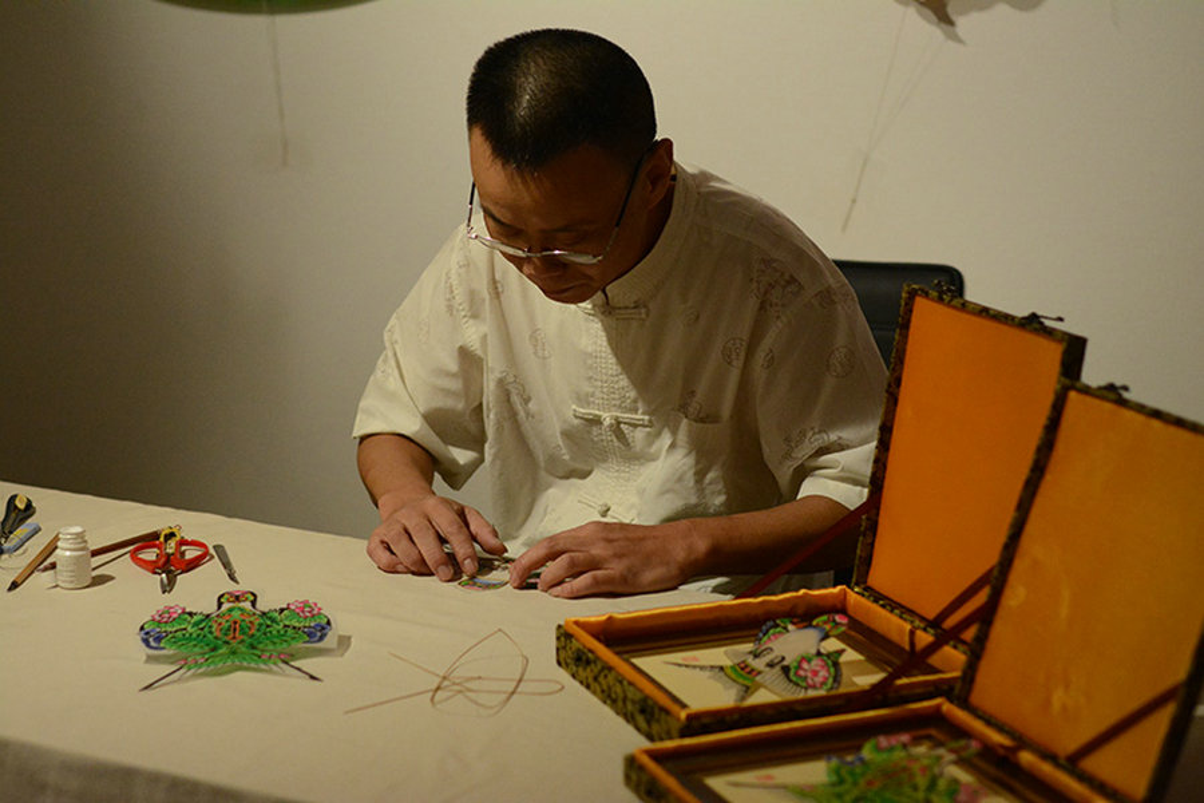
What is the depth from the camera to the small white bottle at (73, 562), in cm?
134.0
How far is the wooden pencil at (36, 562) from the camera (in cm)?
138.2
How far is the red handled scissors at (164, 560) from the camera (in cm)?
144.0
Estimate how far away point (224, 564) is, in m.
1.45
